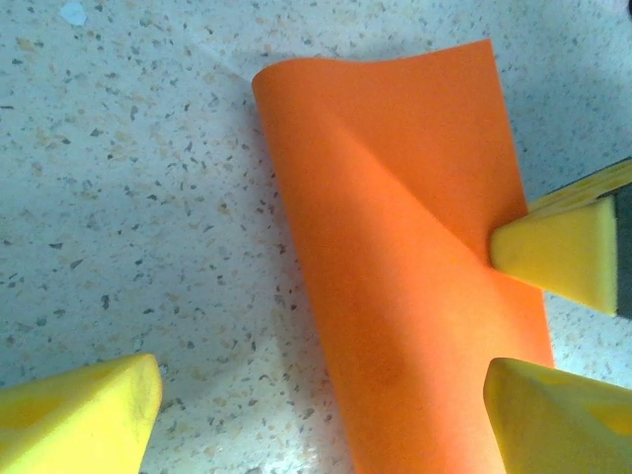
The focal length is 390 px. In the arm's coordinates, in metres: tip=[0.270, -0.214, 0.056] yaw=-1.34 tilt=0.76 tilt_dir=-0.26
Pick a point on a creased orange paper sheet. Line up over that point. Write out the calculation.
Creased orange paper sheet: at (393, 155)
Going straight down, the gripper lands at: (269, 355)
Offset right in the picture ≈ 0.036 m
Offset up in the picture ≈ 0.069 m
Picture right, in the arm's axes = (cos(yaw), sin(yaw)) = (cos(-1.34), sin(-1.34)) = (0.229, -0.973)
Picture up, in the arm's axes = (-sin(yaw), cos(yaw)) = (0.973, 0.229)
Move = offset right * picture right + offset up * picture up = 0.036 * (0.229, -0.973) + 0.069 * (0.973, 0.229) = (0.075, -0.019) m
Goal = tip + move = (0.270, -0.214) + (0.075, -0.019) = (0.345, -0.233) m
Distance to move = sqrt(0.075^2 + (-0.019)^2) = 0.077 m
Lined up to begin with (within 0.02 m)? 0.077 >= 0.02, so no
